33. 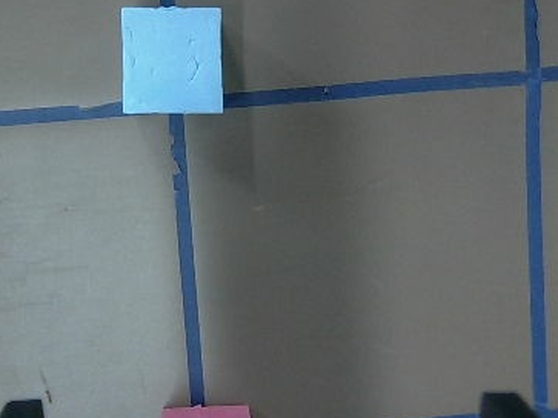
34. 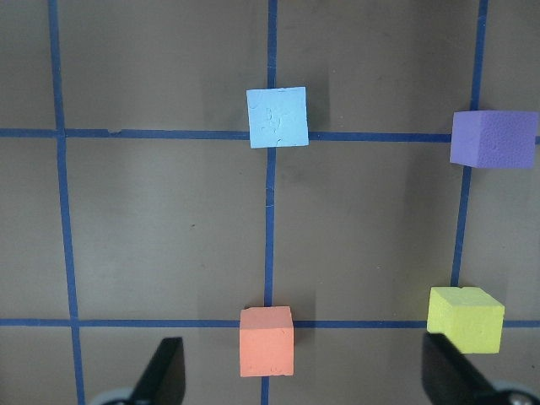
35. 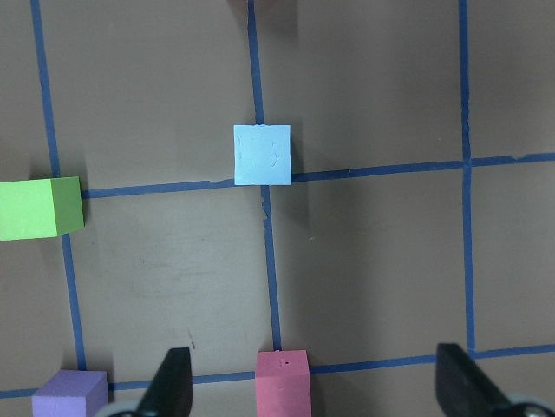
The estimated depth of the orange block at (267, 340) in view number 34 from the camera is forty-four centimetres.
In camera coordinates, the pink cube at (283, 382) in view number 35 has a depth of forty-four centimetres.
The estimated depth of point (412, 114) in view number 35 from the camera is forty-seven centimetres.
